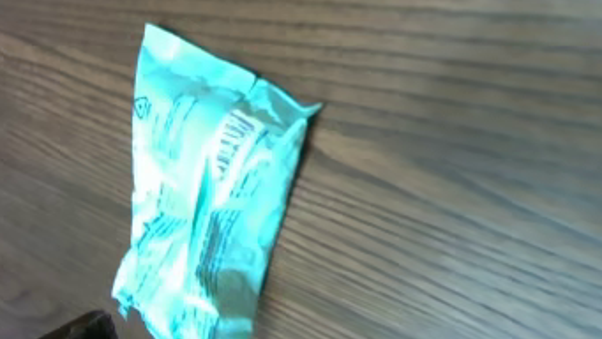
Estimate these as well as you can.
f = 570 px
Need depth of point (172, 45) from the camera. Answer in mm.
236mm
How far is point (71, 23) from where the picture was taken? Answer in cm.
27.4cm
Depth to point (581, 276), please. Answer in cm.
16.9cm
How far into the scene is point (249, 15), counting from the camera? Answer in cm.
21.2cm
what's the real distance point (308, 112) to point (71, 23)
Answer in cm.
13.2cm
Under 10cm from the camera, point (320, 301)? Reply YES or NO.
NO
